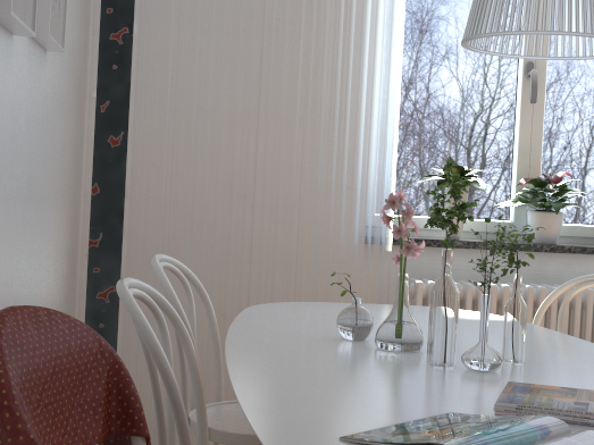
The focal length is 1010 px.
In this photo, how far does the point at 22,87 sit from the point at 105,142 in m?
1.54

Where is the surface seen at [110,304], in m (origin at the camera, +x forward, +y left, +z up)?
(3.94, 0.72, -0.32)

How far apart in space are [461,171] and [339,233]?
22.2 inches

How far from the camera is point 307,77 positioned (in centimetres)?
390

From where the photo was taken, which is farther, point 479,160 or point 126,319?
point 479,160

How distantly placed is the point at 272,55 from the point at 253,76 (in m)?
0.11

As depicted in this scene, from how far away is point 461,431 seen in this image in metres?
1.35

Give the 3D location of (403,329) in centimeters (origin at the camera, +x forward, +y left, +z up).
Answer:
(214, -23, -23)

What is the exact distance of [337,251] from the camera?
3968mm

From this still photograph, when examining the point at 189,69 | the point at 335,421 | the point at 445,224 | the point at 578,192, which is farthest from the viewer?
the point at 578,192

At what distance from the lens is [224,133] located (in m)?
3.88

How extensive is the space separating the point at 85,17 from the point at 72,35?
395 mm

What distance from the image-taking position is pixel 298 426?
1441 millimetres

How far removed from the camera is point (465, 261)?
409cm

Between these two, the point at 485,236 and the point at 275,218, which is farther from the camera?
the point at 485,236

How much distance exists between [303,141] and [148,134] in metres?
0.60

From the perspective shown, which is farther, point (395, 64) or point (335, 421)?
point (395, 64)

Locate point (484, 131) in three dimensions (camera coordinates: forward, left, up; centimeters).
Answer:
(434, -81, 40)

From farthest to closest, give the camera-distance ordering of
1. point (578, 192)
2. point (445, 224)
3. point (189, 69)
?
point (578, 192) → point (189, 69) → point (445, 224)

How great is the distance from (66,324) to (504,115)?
10.4 feet

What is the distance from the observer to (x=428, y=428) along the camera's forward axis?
1.42m

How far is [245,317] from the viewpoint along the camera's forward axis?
260 cm

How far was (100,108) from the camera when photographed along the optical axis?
12.8ft
